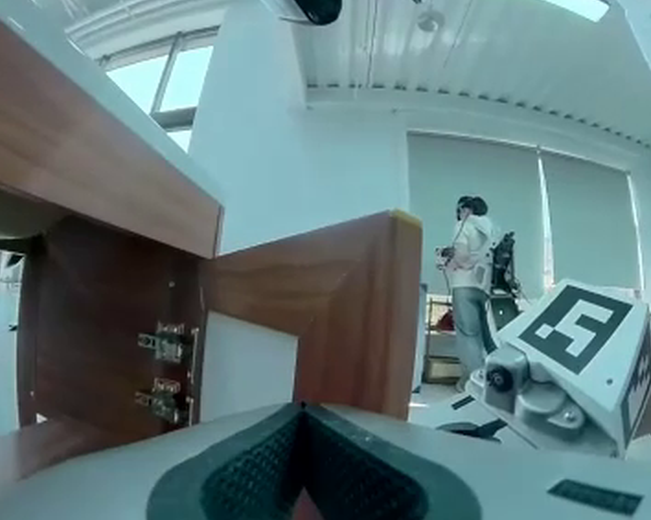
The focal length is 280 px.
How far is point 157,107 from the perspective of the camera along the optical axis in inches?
140.16

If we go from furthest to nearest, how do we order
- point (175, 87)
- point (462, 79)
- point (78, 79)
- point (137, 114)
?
1. point (175, 87)
2. point (462, 79)
3. point (137, 114)
4. point (78, 79)

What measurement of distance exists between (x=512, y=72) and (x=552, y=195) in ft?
5.320

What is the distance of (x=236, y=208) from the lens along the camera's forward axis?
2.928m

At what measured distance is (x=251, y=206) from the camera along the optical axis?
9.616ft

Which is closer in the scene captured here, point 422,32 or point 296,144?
point 422,32

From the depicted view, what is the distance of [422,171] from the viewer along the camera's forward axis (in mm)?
3121

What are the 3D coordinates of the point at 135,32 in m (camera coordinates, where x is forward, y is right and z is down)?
(3.506, -3.301, -4.183)

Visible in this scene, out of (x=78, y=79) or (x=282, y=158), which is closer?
(x=78, y=79)

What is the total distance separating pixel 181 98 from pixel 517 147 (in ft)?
15.815

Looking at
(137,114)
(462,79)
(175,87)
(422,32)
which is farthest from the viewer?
(175,87)

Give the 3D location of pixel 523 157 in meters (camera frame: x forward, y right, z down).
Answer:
(3.151, 2.586, -1.346)

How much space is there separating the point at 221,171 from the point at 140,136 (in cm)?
312.7

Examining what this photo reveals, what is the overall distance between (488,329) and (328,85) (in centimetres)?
303.3

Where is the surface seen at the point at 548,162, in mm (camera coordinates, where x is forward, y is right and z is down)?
(3130, 3006, -1314)

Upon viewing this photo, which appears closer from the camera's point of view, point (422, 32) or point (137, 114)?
point (137, 114)

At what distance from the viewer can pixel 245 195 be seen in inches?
116.12

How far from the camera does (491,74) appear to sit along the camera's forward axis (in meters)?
2.530

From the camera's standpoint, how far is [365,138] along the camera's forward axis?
9.930 ft

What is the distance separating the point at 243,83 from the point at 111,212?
385.3 centimetres

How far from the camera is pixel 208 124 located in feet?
10.182

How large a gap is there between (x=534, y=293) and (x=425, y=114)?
2480 mm

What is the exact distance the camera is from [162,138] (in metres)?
0.226
